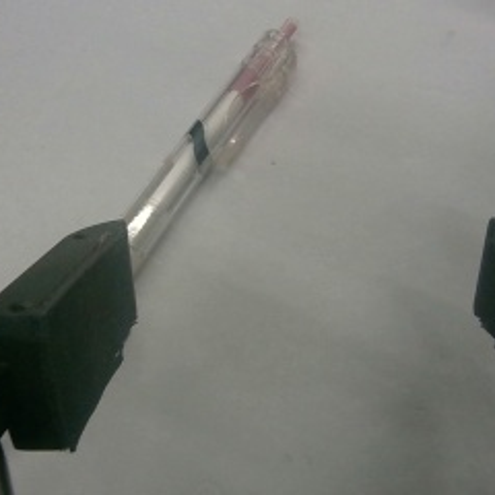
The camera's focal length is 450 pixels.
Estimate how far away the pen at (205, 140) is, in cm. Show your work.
Actual size: about 1.5 cm
Edges: (191, 129), (229, 160)
Size in pixels = sqrt((229 - 191)^2 + (160 - 129)^2) = 49 px
Distance from the camera = focal length * actual size / size in pixels = 450 * 1.5 / 49 = 13.8 cm
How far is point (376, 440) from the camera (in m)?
0.102
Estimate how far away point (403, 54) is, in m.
0.153
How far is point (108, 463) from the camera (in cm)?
10.1
